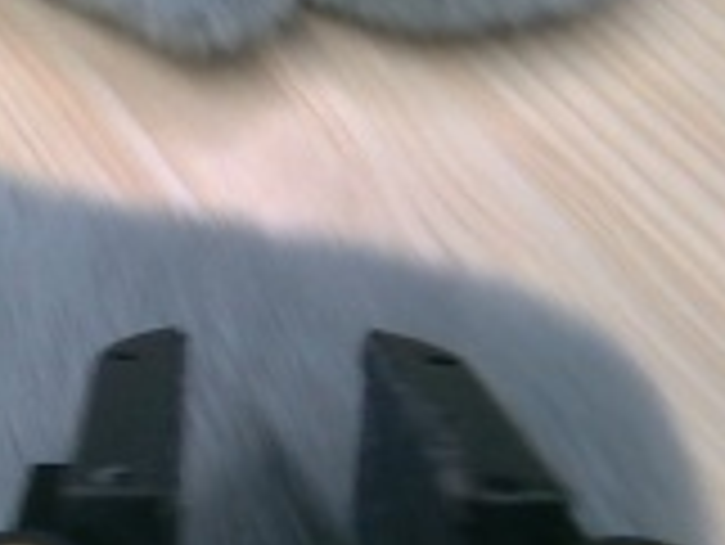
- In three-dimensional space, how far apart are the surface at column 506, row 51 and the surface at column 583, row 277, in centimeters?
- Approximately 5.0 centimeters
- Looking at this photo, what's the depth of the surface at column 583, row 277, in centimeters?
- Approximately 17.6 centimeters
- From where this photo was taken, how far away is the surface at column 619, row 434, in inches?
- Approximately 5.7 inches
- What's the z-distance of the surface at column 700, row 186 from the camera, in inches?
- Approximately 7.4 inches
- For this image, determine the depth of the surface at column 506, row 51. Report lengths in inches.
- Approximately 7.9 inches
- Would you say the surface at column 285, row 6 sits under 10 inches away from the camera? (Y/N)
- Y
